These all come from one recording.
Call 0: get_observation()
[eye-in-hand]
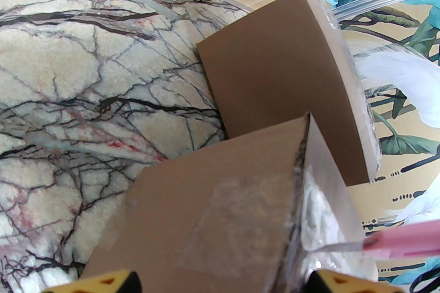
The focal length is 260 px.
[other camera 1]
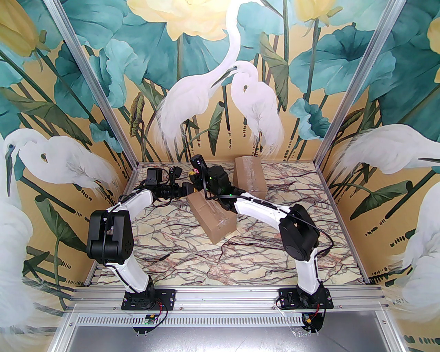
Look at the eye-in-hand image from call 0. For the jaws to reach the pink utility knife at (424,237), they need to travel 7.1 centimeters right, 3.1 centimeters up and 2.2 centimeters back.
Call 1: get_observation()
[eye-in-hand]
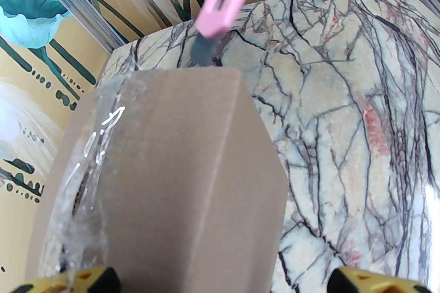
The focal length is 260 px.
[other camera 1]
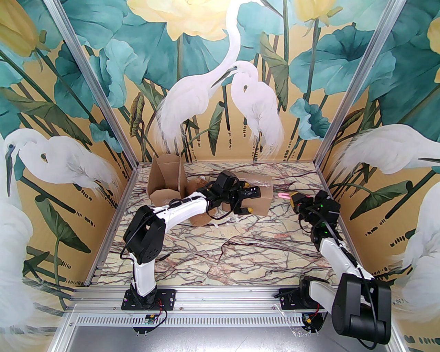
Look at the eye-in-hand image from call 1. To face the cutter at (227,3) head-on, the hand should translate 1.1 centimeters right and 10.3 centimeters up.
